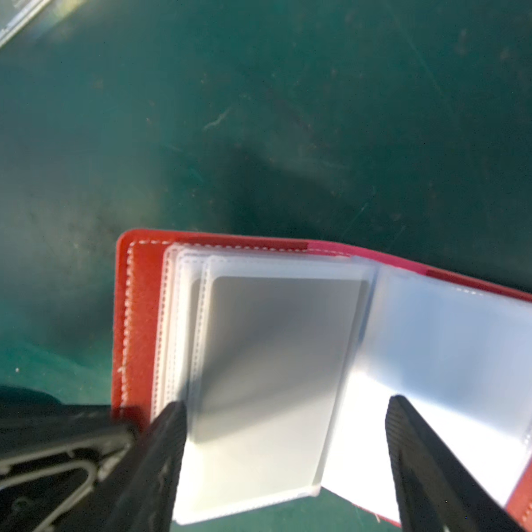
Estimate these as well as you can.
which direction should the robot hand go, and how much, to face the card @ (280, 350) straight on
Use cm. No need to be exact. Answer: 0 cm to the left, 2 cm up
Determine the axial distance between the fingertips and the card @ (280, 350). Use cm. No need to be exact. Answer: 1 cm
